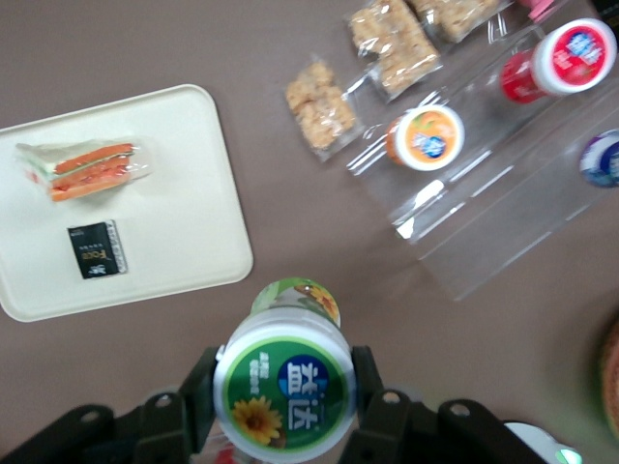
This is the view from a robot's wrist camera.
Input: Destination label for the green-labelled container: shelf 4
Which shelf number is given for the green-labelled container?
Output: Shelf 4.
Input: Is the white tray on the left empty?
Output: No, the white tray is not empty.
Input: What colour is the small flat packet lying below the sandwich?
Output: Mainly black.
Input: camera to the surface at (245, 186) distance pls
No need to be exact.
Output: 50 cm
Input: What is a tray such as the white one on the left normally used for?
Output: It is normally used for carrying or serving food and other small items.
